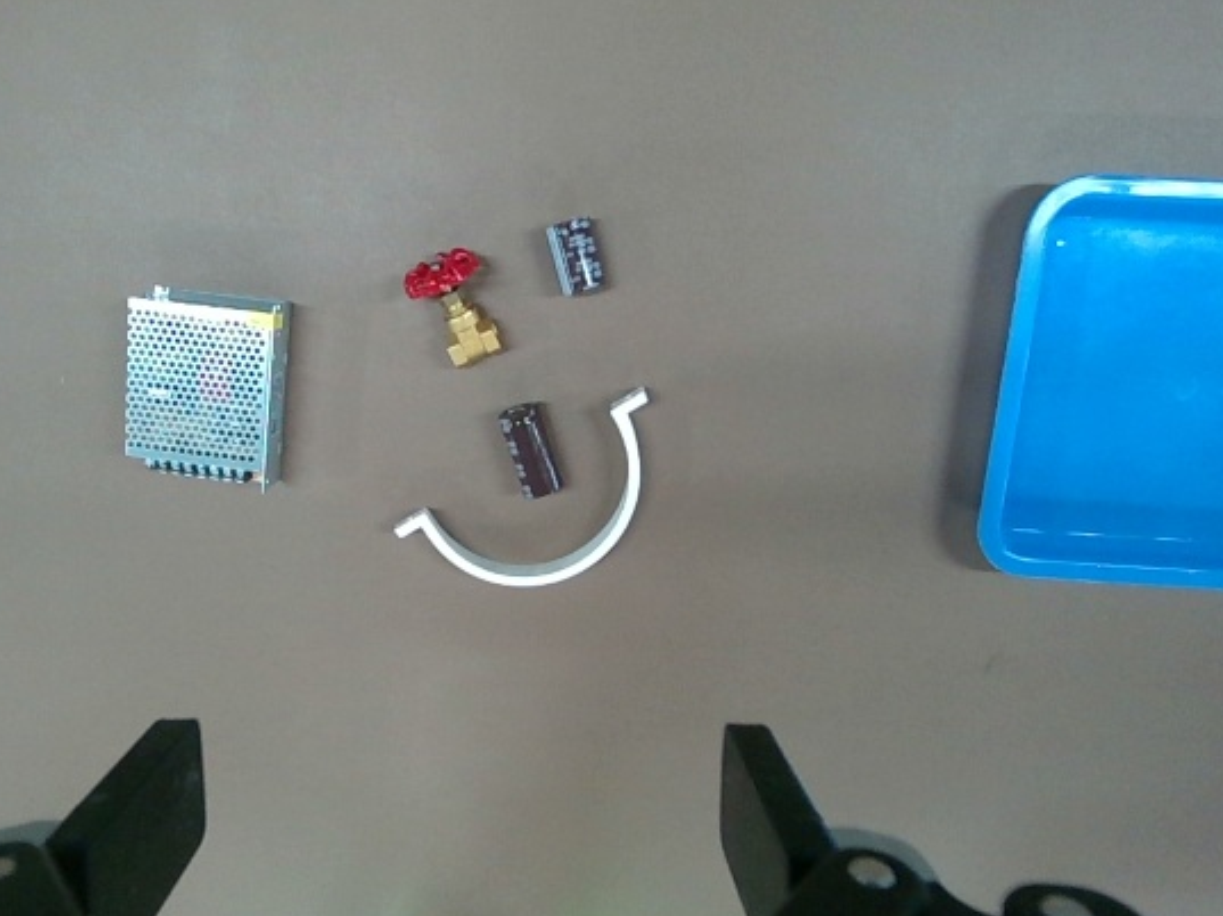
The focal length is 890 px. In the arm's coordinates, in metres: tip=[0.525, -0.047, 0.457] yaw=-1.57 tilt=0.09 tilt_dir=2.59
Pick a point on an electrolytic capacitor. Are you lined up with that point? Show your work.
Electrolytic capacitor: at (522, 422)
Going straight down, the gripper lands at: (533, 423)
Offset right in the image: about -0.007 m
Offset up in the image: about 0.001 m
Image right, in the arm's axes = (cos(yaw), sin(yaw)) = (cos(-1.57), sin(-1.57)) = (0.001, -1.000)
Image up, in the arm's axes = (-sin(yaw), cos(yaw)) = (1.000, 0.001)
Move = offset right * image right + offset up * image up = -0.007 * (0.001, -1.000) + 0.001 * (1.000, 0.001) = (0.001, 0.007) m
Goal = tip + move = (0.525, -0.047) + (0.001, 0.007) = (0.526, -0.040) m
Distance to move = sqrt(0.001^2 + 0.007^2) = 0.007 m
Lined up (within 0.02 m)? 0.007 < 0.02, so yes
